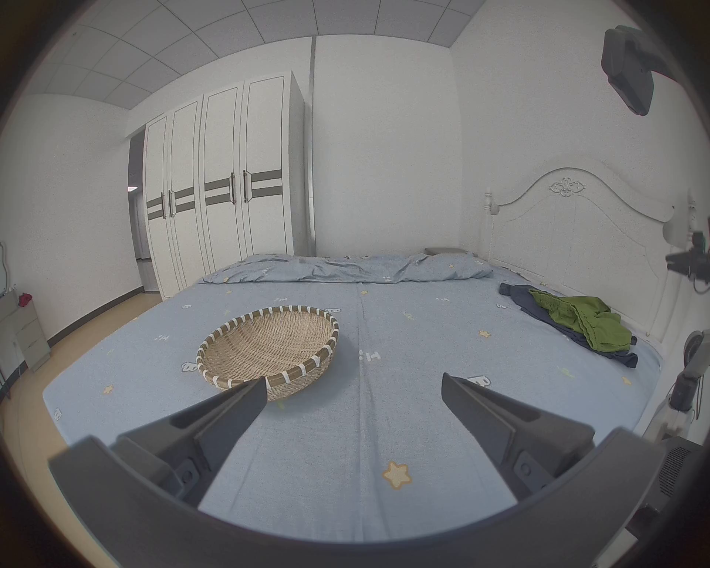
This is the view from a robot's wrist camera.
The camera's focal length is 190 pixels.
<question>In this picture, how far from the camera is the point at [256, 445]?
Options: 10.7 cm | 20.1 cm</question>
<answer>20.1 cm</answer>
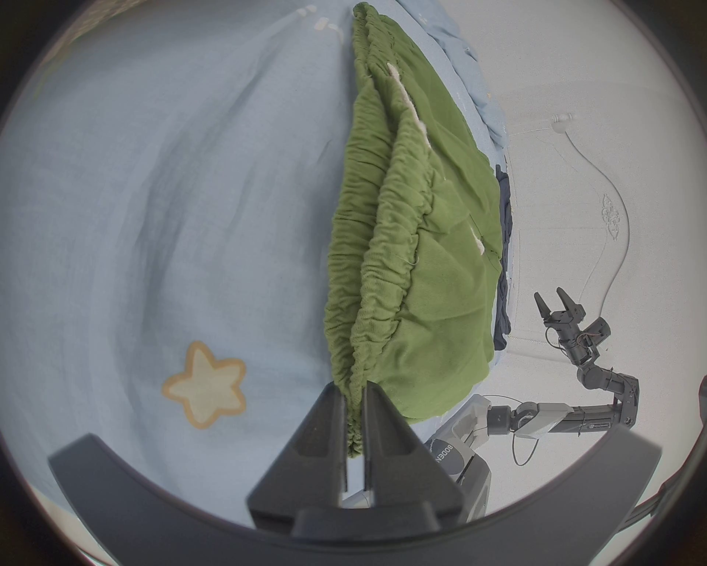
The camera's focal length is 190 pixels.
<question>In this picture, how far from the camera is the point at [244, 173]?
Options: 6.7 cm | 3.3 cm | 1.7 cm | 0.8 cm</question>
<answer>6.7 cm</answer>
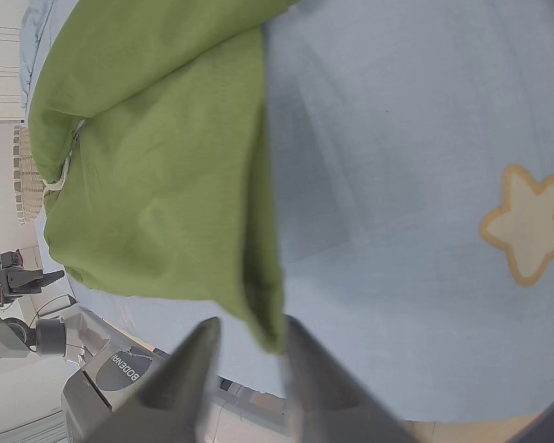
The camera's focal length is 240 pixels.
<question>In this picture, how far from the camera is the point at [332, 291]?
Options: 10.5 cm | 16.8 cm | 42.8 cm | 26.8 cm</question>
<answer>10.5 cm</answer>
